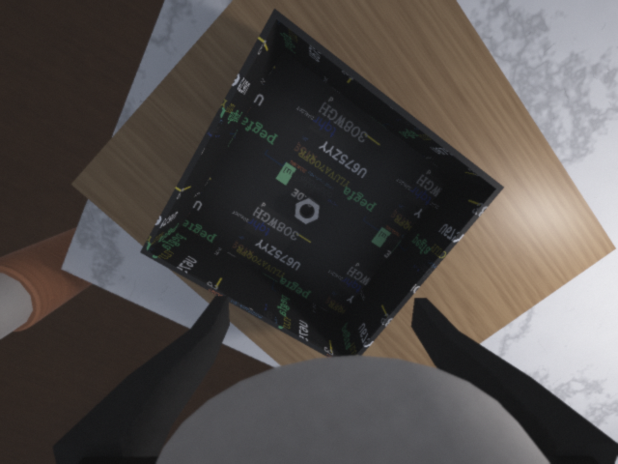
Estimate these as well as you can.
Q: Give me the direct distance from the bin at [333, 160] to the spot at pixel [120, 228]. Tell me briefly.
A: Estimated: 26.1 cm.
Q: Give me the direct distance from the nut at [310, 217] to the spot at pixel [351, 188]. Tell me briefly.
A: Estimated: 5.7 cm.
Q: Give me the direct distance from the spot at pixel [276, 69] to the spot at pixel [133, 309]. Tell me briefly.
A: Estimated: 122.8 cm.
